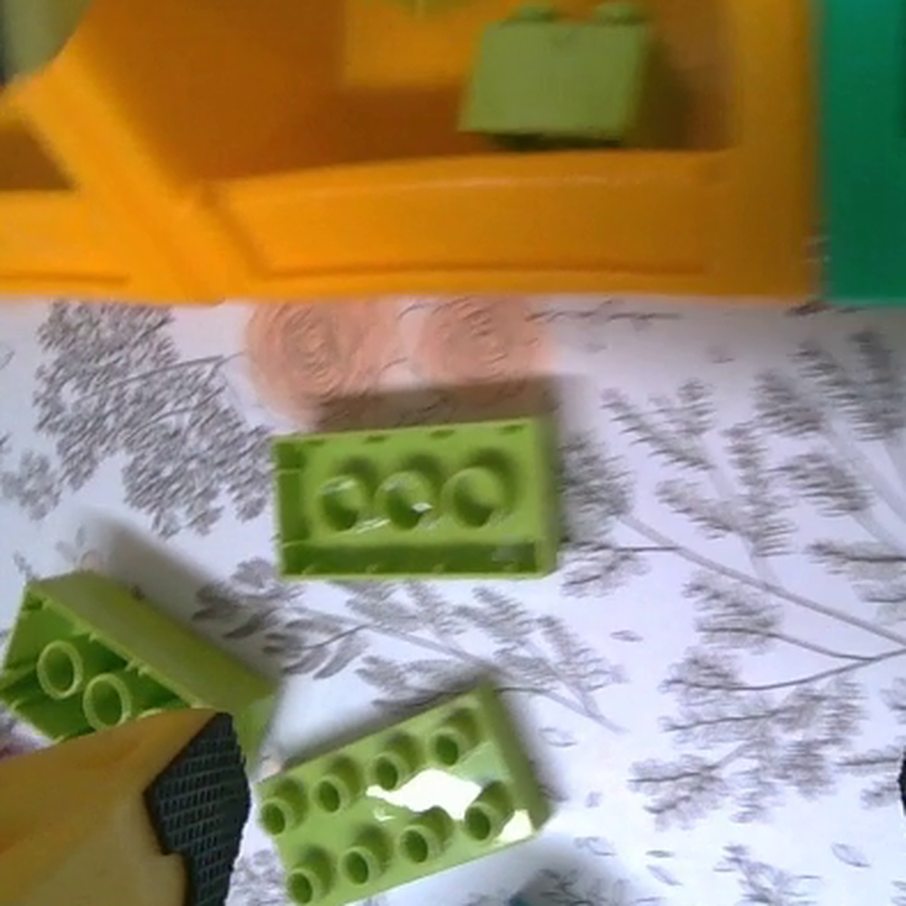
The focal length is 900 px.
> If this image were rotated 180 degrees, which side of the lime green brick near column 100, row 658 would the gripper be on, left or right?
left
> Counting objects from the left edge of the photo, would the lime green lego near column 415, row 801 be counted before the lime green brick near column 100, row 658?
no
